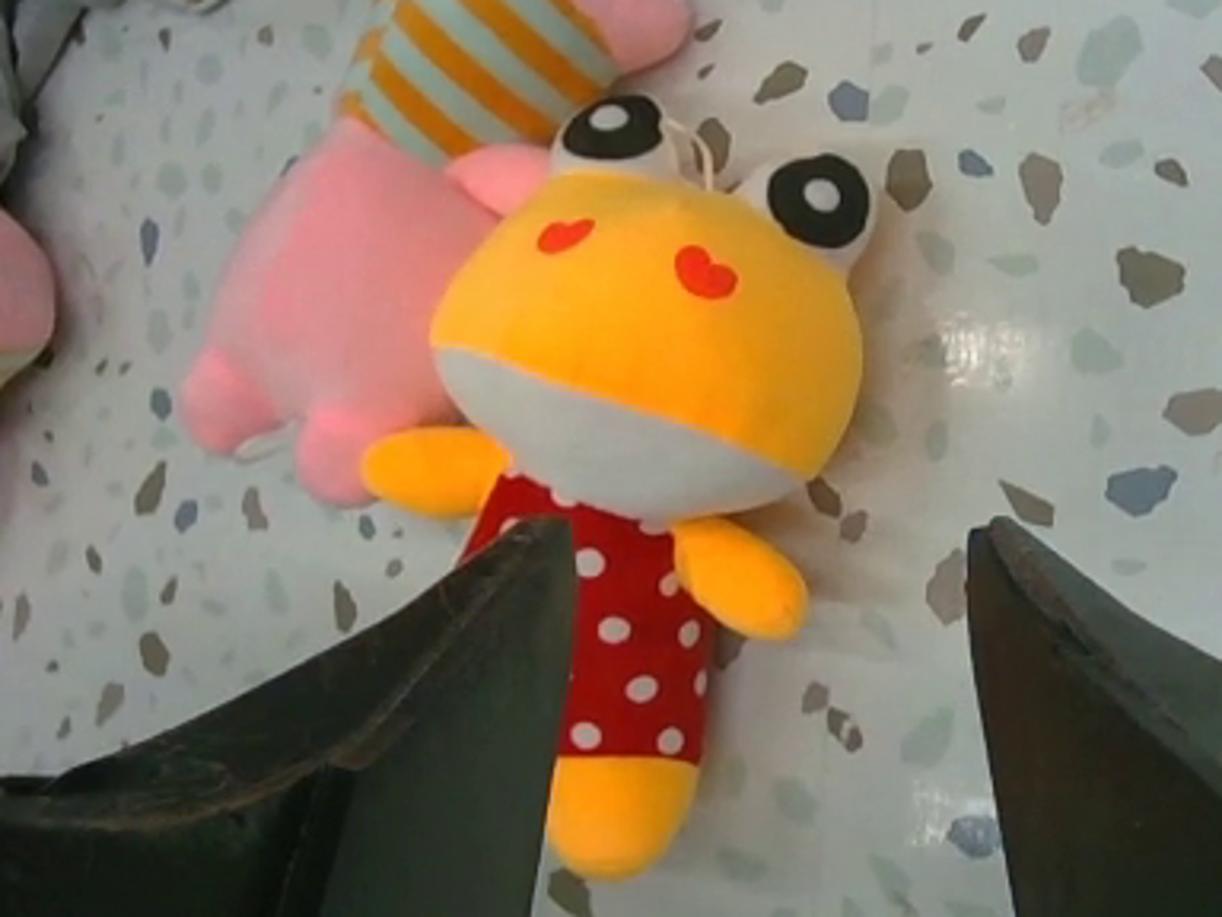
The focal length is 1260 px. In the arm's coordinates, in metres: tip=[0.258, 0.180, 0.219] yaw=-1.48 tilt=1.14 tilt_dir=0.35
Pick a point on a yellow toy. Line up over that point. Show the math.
Yellow toy: pixel (647, 342)
Where the gripper would land: (1156, 595)
Gap right in the picture ≈ -0.100 m
Gap up in the picture ≈ 0.061 m
Picture right, in the arm's axes = (cos(yaw), sin(yaw)) = (cos(-1.48), sin(-1.48)) = (0.091, -0.996)
Picture up, in the arm's axes = (-sin(yaw), cos(yaw)) = (0.996, 0.091)
Move = gap right × picture right + gap up × picture up = -0.100 × (0.091, -0.996) + 0.061 × (0.996, 0.091) = (0.052, 0.105) m
Target = tip + move = (0.258, 0.180) + (0.052, 0.105) = (0.310, 0.285) m
Length of the move = √(0.052² + 0.105²) = 0.117 m
Already lined up (within 0.02 m)? 0.117 ≥ 0.02, so no
